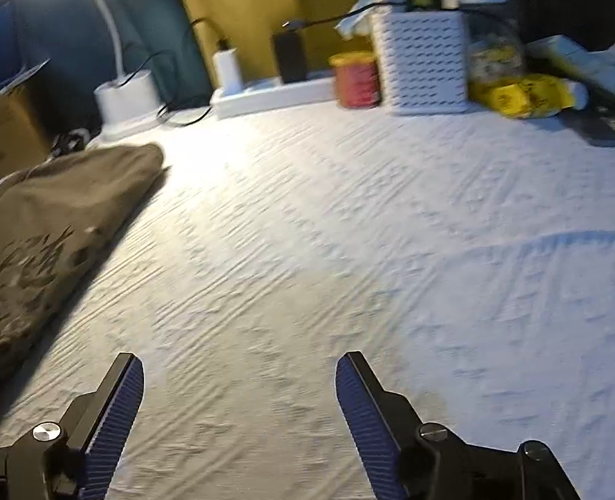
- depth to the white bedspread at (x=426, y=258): 21.8 cm
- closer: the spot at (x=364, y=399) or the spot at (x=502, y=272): the spot at (x=364, y=399)
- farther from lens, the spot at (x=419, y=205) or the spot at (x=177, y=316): the spot at (x=419, y=205)
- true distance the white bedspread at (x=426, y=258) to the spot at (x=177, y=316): 15.0 cm
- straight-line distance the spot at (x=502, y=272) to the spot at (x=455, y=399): 8.9 cm
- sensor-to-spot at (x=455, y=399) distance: 14.8 cm
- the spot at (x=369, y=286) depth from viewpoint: 20.5 cm
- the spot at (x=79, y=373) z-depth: 17.3 cm
